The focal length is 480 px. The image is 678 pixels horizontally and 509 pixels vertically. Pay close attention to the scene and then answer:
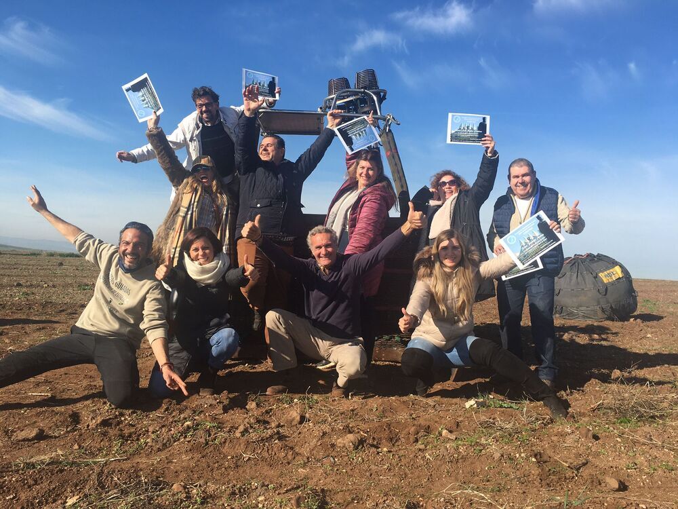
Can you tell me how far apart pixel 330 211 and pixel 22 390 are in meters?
3.07

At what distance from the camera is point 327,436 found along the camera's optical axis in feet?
10.2

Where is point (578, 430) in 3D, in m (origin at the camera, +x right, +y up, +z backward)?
(1.56, -1.14, -3.14)

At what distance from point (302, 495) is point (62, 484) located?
1225 mm

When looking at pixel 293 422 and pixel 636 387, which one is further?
pixel 636 387

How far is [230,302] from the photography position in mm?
4500

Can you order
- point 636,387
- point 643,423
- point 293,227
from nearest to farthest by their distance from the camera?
point 643,423
point 636,387
point 293,227

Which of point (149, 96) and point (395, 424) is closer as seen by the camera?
point (395, 424)

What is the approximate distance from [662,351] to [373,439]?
4.51 metres

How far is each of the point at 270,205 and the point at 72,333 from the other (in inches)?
78.2

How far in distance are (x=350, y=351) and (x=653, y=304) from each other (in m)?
10.2

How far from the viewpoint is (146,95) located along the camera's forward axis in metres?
4.96

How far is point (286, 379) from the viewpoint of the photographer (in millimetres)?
4430

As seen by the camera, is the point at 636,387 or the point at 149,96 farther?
the point at 149,96

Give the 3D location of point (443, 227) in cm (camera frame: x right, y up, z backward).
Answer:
(100, 26, -464)

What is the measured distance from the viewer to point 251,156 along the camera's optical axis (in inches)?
183

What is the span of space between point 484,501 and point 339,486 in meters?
0.71

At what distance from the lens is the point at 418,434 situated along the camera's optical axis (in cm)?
315

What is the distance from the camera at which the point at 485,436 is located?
3.08 m

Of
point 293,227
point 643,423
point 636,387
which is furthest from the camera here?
point 293,227

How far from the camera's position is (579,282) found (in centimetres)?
866

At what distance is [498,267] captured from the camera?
413cm

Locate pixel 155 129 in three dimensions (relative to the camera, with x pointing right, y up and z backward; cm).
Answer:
(-182, 124, -479)
